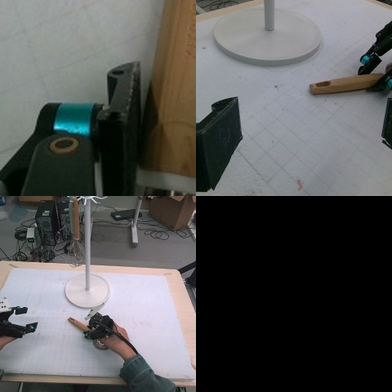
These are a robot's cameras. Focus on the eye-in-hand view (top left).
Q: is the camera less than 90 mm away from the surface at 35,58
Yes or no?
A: No.
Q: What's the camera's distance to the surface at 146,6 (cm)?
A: Roughly 12.1 cm.
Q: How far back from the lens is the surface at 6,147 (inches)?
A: Roughly 4.6 in.
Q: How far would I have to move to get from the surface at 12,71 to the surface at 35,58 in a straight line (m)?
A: Roughly 0.009 m.
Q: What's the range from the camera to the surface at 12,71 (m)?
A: Roughly 0.124 m.
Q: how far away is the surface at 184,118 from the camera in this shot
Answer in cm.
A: Roughly 8.1 cm.
